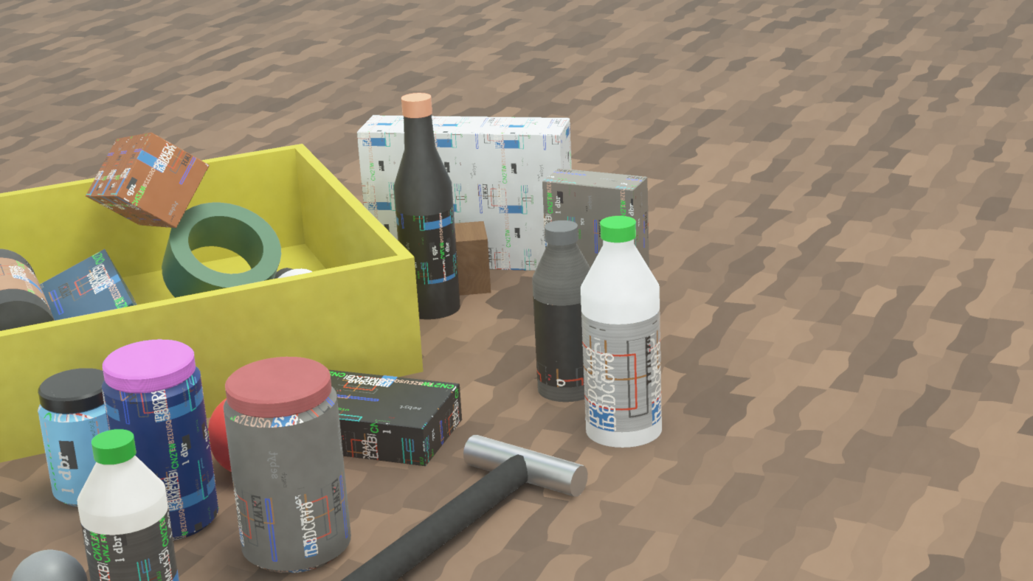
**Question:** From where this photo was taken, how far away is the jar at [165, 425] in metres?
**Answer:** 1.33 m

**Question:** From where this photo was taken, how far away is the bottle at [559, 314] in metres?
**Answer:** 1.54 m

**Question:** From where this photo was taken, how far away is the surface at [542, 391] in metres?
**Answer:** 1.58 m

